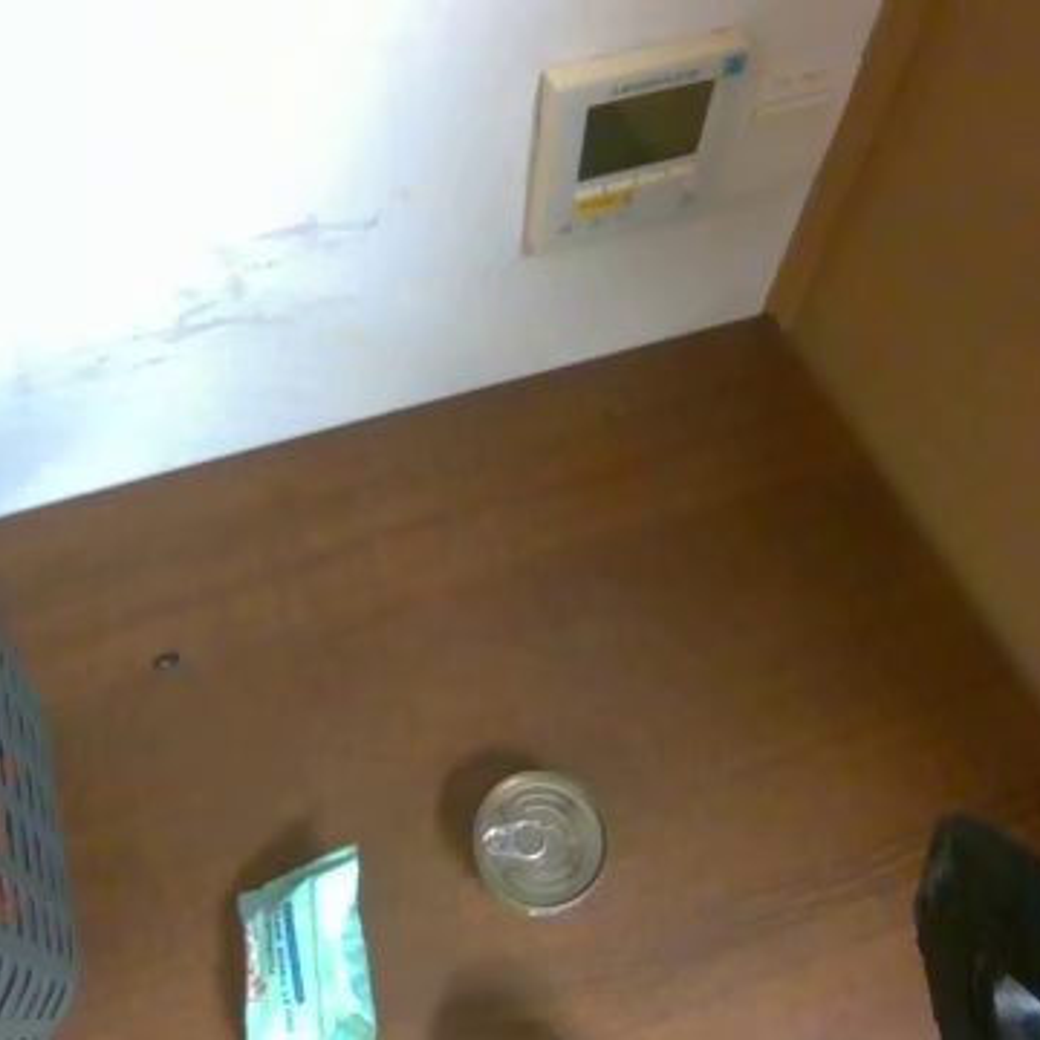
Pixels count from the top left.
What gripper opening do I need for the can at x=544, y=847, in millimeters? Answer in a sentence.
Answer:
The true width of the can at x=544, y=847 is 73 millimeters.
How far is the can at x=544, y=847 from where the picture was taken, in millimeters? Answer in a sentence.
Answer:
The can at x=544, y=847 is at a depth of 522 millimeters.
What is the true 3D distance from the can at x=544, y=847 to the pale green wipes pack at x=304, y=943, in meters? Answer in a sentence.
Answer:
The pale green wipes pack at x=304, y=943 lies at a distance from the can at x=544, y=847 of about 0.138 meters.
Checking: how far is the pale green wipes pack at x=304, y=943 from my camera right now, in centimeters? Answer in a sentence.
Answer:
The pale green wipes pack at x=304, y=943 is at a depth of 48.5 centimeters.
